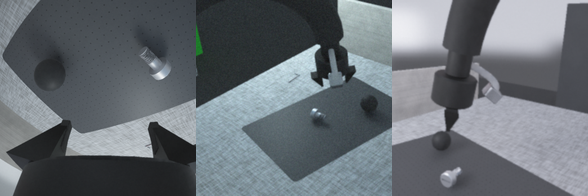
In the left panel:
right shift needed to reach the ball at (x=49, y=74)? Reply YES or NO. NO.
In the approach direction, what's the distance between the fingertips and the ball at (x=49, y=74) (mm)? 74 millimetres along the approach axis.
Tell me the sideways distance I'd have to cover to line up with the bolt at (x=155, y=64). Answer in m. Probably 0.055 metres right.
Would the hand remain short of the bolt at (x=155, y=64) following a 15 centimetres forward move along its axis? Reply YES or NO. NO.
